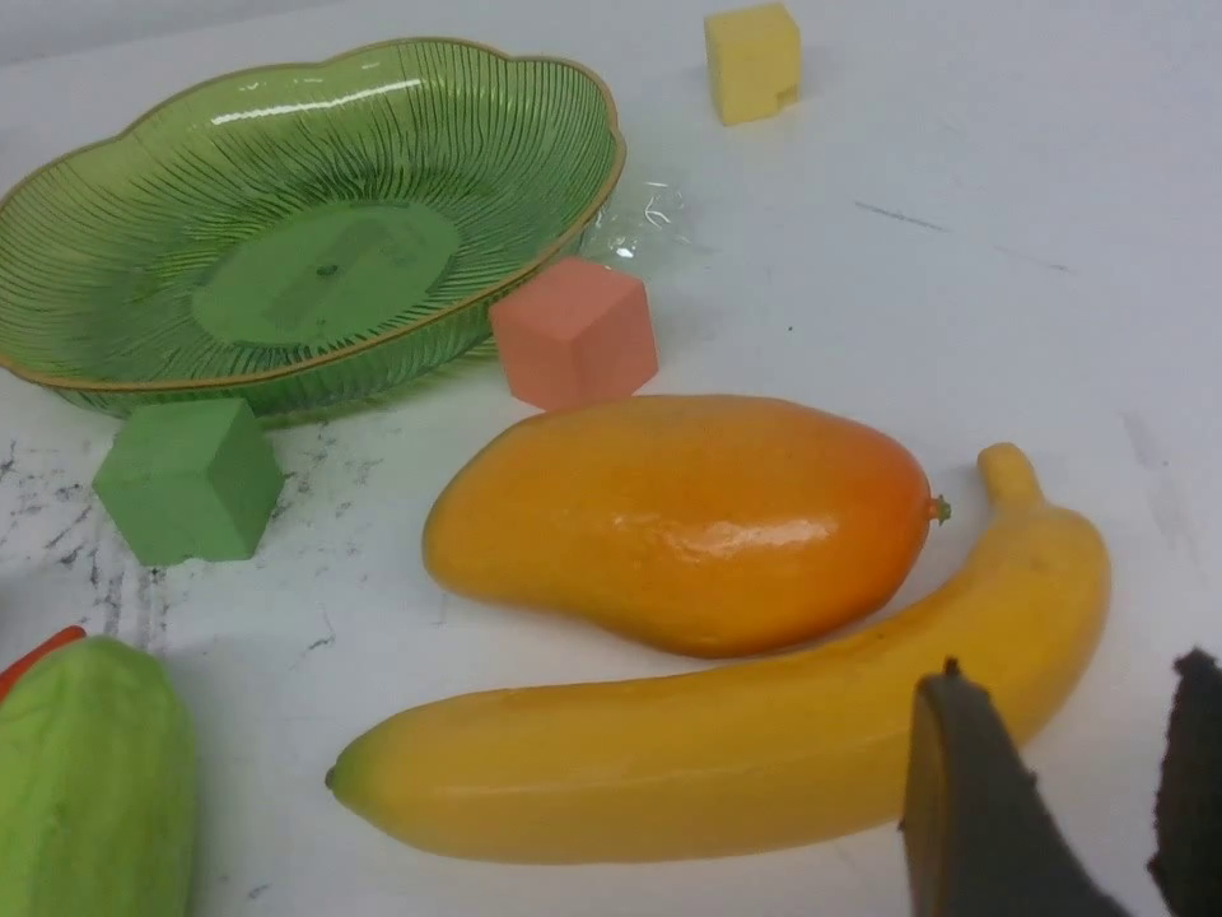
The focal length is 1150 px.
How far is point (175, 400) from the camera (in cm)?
35.0
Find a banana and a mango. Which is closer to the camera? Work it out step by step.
Banana: at (704, 746), depth ≈ 22.7 cm
Mango: at (677, 517), depth ≈ 25.7 cm
Compare the depths: 22.7 < 25.7
Answer: banana
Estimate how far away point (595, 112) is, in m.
0.44
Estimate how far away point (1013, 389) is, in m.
0.34
